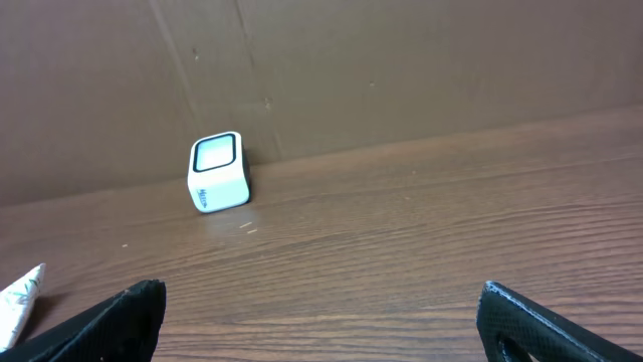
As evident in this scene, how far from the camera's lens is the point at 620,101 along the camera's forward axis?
0.531 m

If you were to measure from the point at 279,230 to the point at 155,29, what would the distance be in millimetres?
416

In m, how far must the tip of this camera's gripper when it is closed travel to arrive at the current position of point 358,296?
0.235

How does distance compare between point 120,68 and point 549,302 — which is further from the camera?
point 120,68

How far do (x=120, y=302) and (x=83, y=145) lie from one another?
2.500 ft

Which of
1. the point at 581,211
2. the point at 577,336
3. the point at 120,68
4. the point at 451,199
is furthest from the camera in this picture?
the point at 120,68

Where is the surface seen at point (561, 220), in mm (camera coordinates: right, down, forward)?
(256, 43, 341)

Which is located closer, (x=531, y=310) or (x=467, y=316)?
(x=531, y=310)

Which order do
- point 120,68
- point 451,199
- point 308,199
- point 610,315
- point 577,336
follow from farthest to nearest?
point 120,68, point 308,199, point 451,199, point 610,315, point 577,336

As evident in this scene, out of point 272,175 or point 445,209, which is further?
point 272,175

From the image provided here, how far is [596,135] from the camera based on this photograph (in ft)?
1.561

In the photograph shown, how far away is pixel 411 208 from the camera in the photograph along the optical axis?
0.418 metres

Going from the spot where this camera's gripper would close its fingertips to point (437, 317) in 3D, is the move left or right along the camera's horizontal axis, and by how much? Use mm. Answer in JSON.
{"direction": "right", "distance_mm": 101}

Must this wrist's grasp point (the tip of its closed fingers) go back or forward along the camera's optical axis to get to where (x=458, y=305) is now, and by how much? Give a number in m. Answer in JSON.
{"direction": "forward", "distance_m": 0.186}

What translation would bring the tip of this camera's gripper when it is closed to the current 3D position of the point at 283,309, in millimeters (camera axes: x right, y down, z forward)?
(-34, 92, 223)

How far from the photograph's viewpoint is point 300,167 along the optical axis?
0.602 meters

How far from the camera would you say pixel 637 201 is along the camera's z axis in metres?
0.343

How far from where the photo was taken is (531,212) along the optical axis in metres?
0.362

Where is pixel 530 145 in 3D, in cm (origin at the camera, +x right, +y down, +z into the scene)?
(32.2, -5.2, 49.1)

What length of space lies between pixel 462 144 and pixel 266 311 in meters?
0.413

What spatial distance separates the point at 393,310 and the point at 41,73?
75.2 centimetres

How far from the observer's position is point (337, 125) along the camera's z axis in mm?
604

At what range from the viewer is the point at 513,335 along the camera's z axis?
77 millimetres

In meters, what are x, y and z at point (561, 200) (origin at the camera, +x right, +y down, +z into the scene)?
(0.277, 0.024, 0.368)

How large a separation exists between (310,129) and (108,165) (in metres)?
0.455

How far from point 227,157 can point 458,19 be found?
1.386ft

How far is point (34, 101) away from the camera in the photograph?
646 mm
